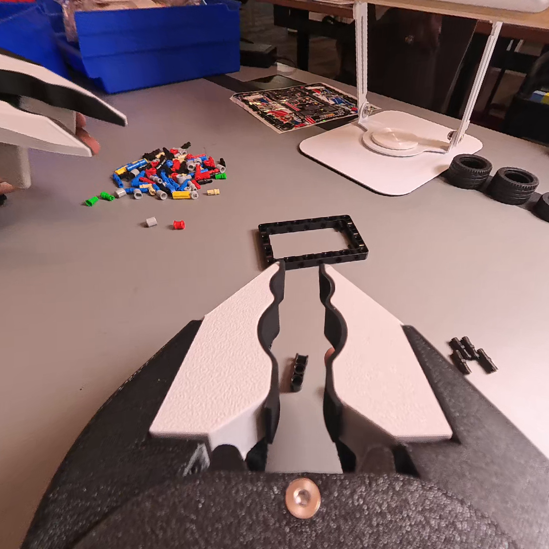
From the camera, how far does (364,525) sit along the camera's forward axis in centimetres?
4.2

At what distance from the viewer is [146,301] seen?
0.744 ft

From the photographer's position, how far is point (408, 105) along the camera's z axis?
515 mm

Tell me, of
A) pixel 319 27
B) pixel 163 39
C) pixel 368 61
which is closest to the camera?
pixel 163 39

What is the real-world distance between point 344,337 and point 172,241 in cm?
22.1

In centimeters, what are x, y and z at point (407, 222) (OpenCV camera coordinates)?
(13.3, -5.1, 28.3)

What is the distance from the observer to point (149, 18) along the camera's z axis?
1.670ft

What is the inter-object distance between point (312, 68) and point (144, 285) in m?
3.268

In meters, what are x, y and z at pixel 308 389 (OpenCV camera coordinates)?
(0.022, 0.071, 0.172)

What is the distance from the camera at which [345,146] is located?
39.3 cm

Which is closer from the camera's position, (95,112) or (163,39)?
(95,112)

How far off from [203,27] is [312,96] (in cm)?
22.3

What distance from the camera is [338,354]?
0.287 feet

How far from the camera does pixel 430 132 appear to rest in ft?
1.373

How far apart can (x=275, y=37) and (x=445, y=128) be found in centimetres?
440.8

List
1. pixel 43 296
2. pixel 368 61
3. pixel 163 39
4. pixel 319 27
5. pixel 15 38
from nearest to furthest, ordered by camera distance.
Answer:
pixel 43 296
pixel 15 38
pixel 163 39
pixel 368 61
pixel 319 27

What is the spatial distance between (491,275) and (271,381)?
0.793 ft

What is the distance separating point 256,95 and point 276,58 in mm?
247

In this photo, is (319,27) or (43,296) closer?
(43,296)

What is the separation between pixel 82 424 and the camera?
16.7cm

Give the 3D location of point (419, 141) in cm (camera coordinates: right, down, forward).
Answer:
(19.7, -17.7, 38.7)

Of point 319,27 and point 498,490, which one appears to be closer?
point 498,490

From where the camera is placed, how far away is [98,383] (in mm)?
184
